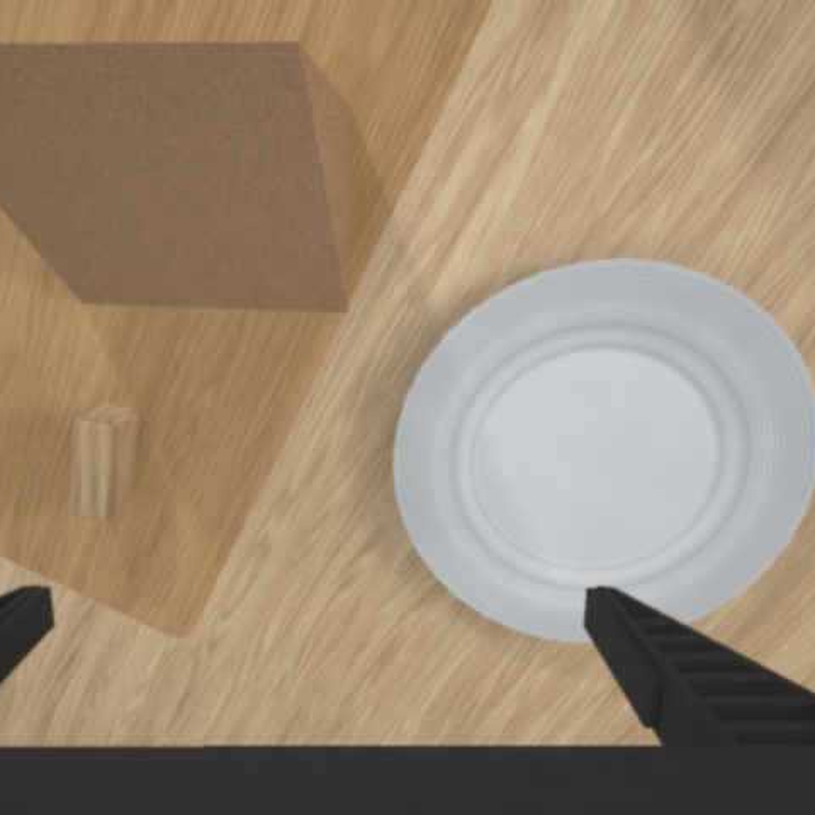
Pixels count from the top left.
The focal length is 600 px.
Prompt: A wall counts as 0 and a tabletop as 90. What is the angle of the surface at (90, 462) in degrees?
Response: 90 deg

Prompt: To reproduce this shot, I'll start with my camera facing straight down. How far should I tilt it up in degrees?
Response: 18 deg

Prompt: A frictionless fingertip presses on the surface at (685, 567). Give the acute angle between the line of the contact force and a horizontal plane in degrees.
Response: 77 deg

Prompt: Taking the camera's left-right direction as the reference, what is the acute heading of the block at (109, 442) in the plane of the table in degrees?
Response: 76 deg

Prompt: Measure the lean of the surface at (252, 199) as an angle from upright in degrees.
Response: 43 deg

